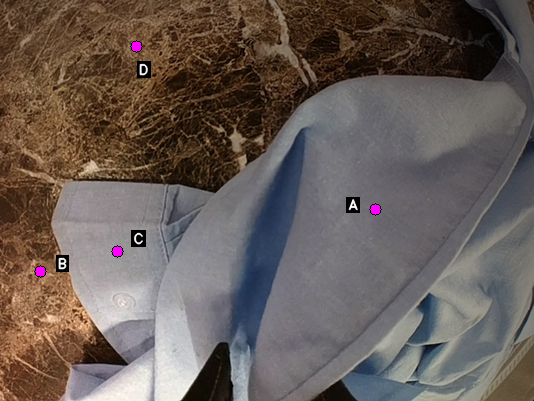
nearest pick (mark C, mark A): Mark A
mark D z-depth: 5.0 inches
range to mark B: 5.1 inches
